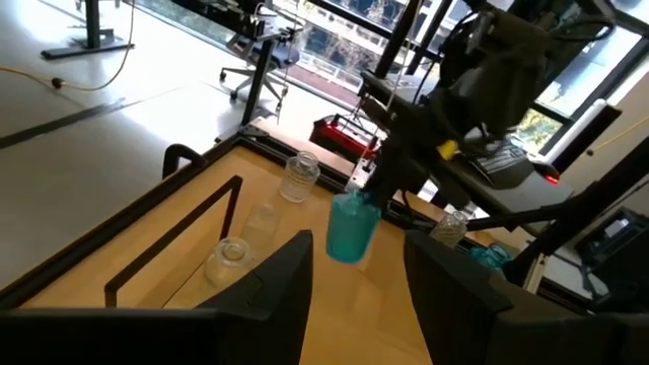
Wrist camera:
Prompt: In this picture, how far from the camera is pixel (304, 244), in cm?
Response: Somewhere near 9 centimeters.

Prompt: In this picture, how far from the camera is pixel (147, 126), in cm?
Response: Somewhere near 221 centimeters.

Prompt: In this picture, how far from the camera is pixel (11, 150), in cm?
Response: Somewhere near 163 centimeters.

